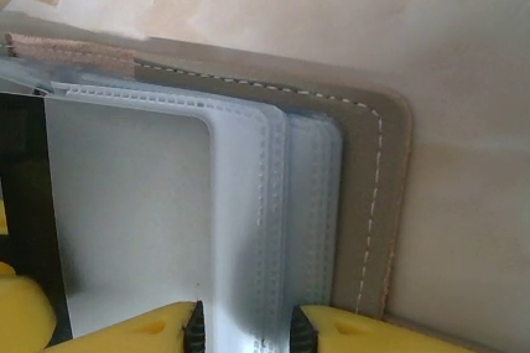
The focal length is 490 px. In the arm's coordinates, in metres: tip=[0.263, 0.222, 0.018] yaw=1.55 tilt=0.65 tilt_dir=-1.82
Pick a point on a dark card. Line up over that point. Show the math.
Dark card: at (21, 187)
Where the gripper would land: (257, 323)
Gap right in the image: about -0.059 m
Gap up in the image: about 0.017 m
Image right, in the arm's axes = (cos(yaw), sin(yaw)) = (cos(1.55), sin(1.55)) = (0.021, 1.000)
Image up, in the arm's axes = (-sin(yaw), cos(yaw)) = (-1.000, 0.021)
Move = gap right * image right + gap up * image up = -0.059 * (0.021, 1.000) + 0.017 * (-1.000, 0.021) = (-0.018, -0.059) m
Target = tip + move = (0.263, 0.222) + (-0.018, -0.059) = (0.245, 0.163) m
Length of the move = sqrt((-0.018)^2 + (-0.059)^2) = 0.062 m
Already lined up (within 0.02 m)? 0.062 >= 0.02, so no
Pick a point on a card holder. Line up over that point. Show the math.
Card holder: at (368, 175)
Where the gripper would land: (257, 323)
Gap right in the image: about 0.017 m
Gap up in the image: about 0.032 m
Image right, in the arm's axes = (cos(yaw), sin(yaw)) = (cos(1.55), sin(1.55)) = (0.021, 1.000)
Image up, in the arm's axes = (-sin(yaw), cos(yaw)) = (-1.000, 0.021)
Move = gap right * image right + gap up * image up = 0.017 * (0.021, 1.000) + 0.032 * (-1.000, 0.021) = (-0.032, 0.018) m
Target = tip + move = (0.263, 0.222) + (-0.032, 0.018) = (0.231, 0.240) m
Length of the move = sqrt((-0.032)^2 + 0.018^2) = 0.037 m
Already lined up (within 0.02 m)? 0.037 >= 0.02, so no
